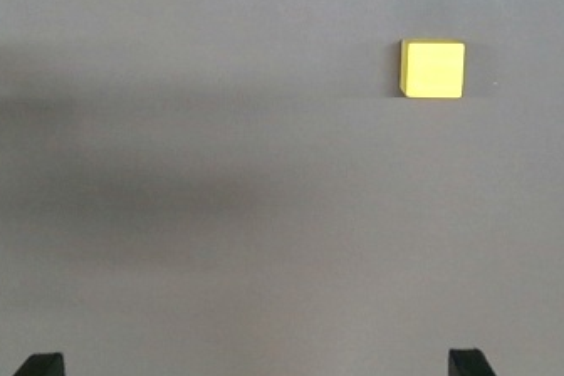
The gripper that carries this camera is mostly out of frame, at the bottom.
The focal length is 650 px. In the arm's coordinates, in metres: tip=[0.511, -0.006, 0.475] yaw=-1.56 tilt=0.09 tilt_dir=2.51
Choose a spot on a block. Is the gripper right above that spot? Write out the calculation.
Block: pixel (432, 69)
Going straight down, the gripper lands at: (311, 96)
Error right in the picture ≈ 0.108 m
Error up in the picture ≈ 0.030 m
Picture right, in the arm's axes = (cos(yaw), sin(yaw)) = (cos(-1.56), sin(-1.56)) = (0.011, -1.000)
Picture up, in the arm's axes = (-sin(yaw), cos(yaw)) = (1.000, 0.011)
Move = error right * picture right + error up * picture up = 0.108 * (0.011, -1.000) + 0.030 * (1.000, 0.011) = (0.031, -0.108) m
New position = tip + move = (0.511, -0.006) + (0.031, -0.108) = (0.542, -0.114) m
Length of the move = sqrt(0.031^2 + (-0.108)^2) = 0.112 m
Lined up (within 0.02 m)? 0.112 >= 0.02, so no
